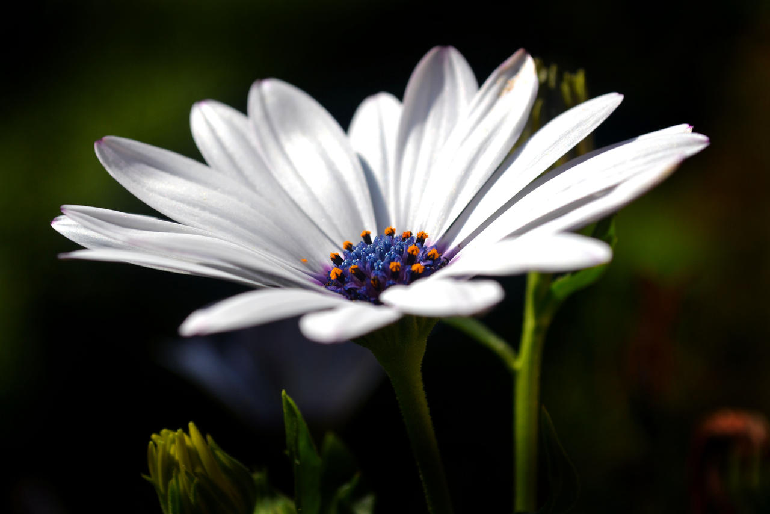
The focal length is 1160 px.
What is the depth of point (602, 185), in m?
0.099
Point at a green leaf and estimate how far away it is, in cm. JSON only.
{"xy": [589, 274], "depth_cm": 11.3}
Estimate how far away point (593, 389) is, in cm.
17.2
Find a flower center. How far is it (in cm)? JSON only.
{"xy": [381, 263], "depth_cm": 12.4}
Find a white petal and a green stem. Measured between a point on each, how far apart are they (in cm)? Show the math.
White petal: pixel (189, 245), depth ≈ 9.8 cm
Green stem: pixel (485, 338), depth ≈ 12.3 cm
Difference in the image plane ≈ 2.9 cm
Depth difference = 12.3 - 9.8 = 2.5 cm
Total distance = sqrt(difference in the image plane^2 + depth difference^2) = sqrt(2.9^2 + 2.5^2) = 3.8 cm
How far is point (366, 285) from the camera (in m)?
0.123
